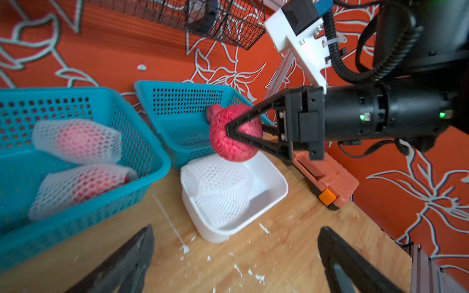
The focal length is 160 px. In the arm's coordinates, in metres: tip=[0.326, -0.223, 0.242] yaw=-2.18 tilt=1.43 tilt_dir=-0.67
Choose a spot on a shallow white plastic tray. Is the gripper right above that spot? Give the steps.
Shallow white plastic tray: pixel (276, 189)
Going straight down, the gripper lands: below the image
Error right in the image ≈ 0.183 m
Error up in the image ≈ 0.235 m
Image right, in the arm's axes = (cos(yaw), sin(yaw)) = (cos(-2.18), sin(-2.18)) = (-0.572, -0.820)
Image up, in the arm's axes = (-sin(yaw), cos(yaw)) = (0.820, -0.572)
Move = error right * image right + error up * image up = 0.183 * (-0.572, -0.820) + 0.235 * (0.820, -0.572) = (0.088, -0.284) m
Target = tip + move = (0.326, -0.223) + (0.088, -0.284) = (0.414, -0.507) m
Distance to move = sqrt(0.088^2 + (-0.284)^2) = 0.297 m
Lined up (within 0.02 m)? 0.297 >= 0.02, so no
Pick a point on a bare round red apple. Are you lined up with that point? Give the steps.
Bare round red apple: pixel (229, 144)
Going straight down, the gripper lands: below the image
Error right in the image ≈ 0.000 m
Error up in the image ≈ 0.119 m
Image right, in the arm's axes = (cos(yaw), sin(yaw)) = (cos(-2.18), sin(-2.18)) = (-0.572, -0.820)
Image up, in the arm's axes = (-sin(yaw), cos(yaw)) = (0.820, -0.572)
Move = error right * image right + error up * image up = 0.000 * (-0.572, -0.820) + 0.119 * (0.820, -0.572) = (0.098, -0.068) m
Target = tip + move = (0.326, -0.223) + (0.098, -0.068) = (0.424, -0.291) m
Distance to move = sqrt(0.098^2 + (-0.068)^2) = 0.119 m
Lined up (within 0.02 m)? 0.119 >= 0.02, so no
